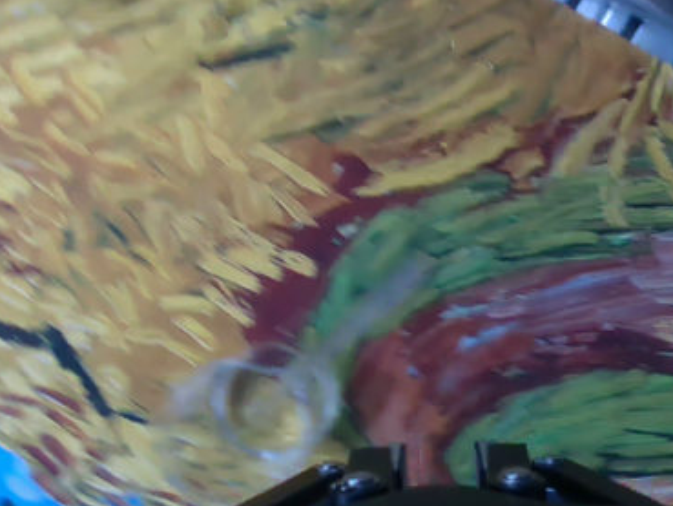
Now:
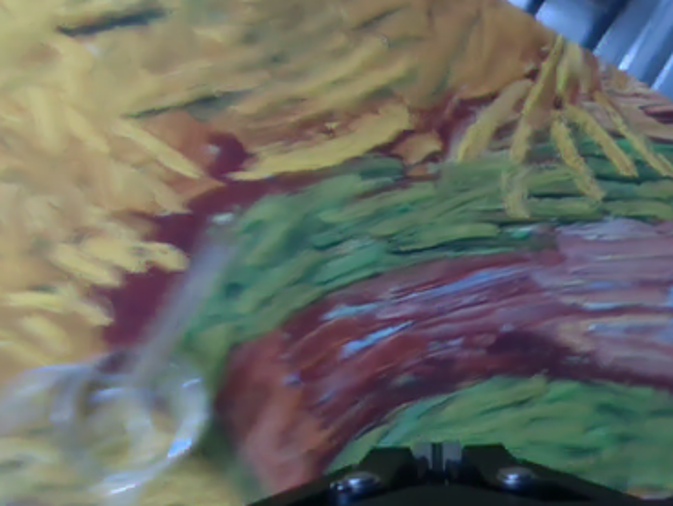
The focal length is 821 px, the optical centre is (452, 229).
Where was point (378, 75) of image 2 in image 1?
[485, 99]
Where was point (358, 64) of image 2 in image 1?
[467, 88]
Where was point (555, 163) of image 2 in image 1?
[650, 176]
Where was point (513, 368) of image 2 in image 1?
[613, 362]
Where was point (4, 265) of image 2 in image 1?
[156, 273]
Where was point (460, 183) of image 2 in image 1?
[562, 195]
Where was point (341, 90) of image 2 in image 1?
[453, 112]
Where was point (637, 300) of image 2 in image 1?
out of view
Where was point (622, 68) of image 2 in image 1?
out of view
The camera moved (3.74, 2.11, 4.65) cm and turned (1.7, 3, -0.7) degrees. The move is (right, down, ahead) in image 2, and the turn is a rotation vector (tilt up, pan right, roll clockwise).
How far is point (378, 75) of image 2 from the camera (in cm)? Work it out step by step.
Match in image 1: (485, 99)
Lens distortion: small
With the camera's turn undone = (485, 99) rotated by (-1.7, -3, 0.7) degrees = (443, 124)
Parallax in x = 443 − 378 = 65 px
Pixels from centre = 443 − 452 = -9 px
Depth = (focal length × move right − pixels from centre × move ahead) / parallax = (821 × 3.74 − (-9) × 4.65) / 65 = (3070.54 − (-41.85)) / 65 = 3112.39 / 65 = 47.9 cm
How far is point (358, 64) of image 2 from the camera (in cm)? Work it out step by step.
Match in image 1: (467, 88)
Lens distortion: small
With the camera's turn undone = (467, 88) rotated by (-1.7, -3, 0.7) degrees = (426, 113)
Parallax in x = 426 − 358 = 68 px
Pixels from centre = 426 − 452 = -26 px
Depth = (focal length × move right − pixels from centre × move ahead) / parallax = (821 × 3.74 − (-26) × 4.65) / 68 = (3070.54 − (-120.9)) / 68 = 3191.44 / 68 = 46.9 cm
